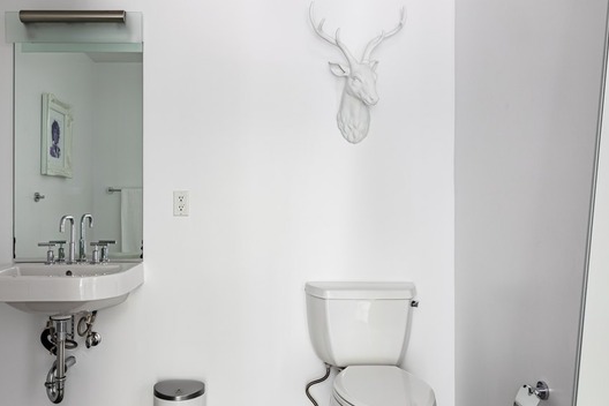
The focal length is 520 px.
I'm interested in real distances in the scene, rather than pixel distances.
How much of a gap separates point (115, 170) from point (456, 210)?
1591 millimetres

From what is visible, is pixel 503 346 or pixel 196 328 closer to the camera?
pixel 503 346

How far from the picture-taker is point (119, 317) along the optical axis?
2349 millimetres

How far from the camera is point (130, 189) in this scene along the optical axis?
2.37 metres

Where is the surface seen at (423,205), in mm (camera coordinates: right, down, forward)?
(548, 14, 2471)

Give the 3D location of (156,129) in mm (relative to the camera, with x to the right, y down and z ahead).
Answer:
(-690, -339, 2367)

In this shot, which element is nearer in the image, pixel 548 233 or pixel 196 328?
pixel 548 233

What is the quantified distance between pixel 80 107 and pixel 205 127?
0.60m

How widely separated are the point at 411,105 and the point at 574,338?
1274 mm

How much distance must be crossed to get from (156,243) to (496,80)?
1.60 metres

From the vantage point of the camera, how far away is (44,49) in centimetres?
234

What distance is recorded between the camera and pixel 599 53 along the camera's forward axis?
4.81 ft

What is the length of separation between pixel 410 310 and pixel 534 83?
40.2 inches

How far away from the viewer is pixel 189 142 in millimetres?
2377

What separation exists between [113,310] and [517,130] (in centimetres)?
186

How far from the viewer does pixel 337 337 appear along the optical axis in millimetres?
2216

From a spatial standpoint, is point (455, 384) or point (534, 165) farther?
point (455, 384)

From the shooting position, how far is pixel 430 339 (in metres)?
2.47

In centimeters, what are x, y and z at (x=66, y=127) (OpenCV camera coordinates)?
(-112, -36, 237)

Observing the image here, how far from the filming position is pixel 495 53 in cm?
210

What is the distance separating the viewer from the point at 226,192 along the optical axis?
2.39 metres
